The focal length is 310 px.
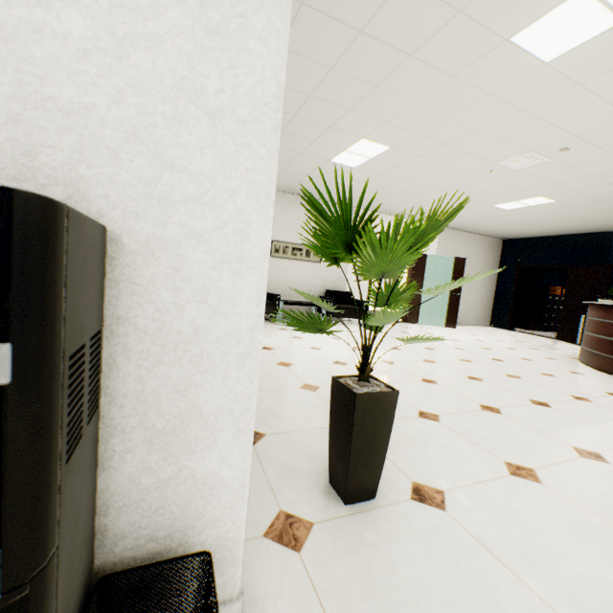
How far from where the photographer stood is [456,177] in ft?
17.3

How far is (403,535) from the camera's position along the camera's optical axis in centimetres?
129

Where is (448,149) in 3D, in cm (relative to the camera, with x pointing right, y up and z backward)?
(198, 219, -428)

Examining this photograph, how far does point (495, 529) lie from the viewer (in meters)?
1.38

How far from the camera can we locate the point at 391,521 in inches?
53.5

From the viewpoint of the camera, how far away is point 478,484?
66.6 inches

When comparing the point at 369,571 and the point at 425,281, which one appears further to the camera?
the point at 425,281

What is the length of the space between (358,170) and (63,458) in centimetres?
576

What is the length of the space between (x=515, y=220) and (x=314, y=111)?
6.65 meters

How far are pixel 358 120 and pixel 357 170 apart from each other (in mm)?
1720

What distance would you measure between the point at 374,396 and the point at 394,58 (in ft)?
9.55

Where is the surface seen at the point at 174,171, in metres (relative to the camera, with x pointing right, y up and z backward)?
(-0.31, 0.32, -0.72)

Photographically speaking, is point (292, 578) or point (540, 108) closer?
point (292, 578)

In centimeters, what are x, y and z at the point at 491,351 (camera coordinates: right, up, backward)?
(350, -86, -579)

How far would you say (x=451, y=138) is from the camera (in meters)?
3.95

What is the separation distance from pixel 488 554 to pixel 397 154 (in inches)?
187

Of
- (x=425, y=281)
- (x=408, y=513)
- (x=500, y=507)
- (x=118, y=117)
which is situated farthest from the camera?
(x=425, y=281)

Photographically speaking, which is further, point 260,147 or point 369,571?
point 369,571

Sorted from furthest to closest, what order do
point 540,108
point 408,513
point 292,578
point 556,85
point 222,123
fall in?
point 540,108, point 556,85, point 408,513, point 292,578, point 222,123

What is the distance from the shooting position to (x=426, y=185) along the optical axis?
19.1ft

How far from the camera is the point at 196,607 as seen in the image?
2.61 ft

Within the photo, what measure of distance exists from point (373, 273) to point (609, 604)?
143cm

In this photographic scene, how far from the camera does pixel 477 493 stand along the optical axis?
5.28 ft
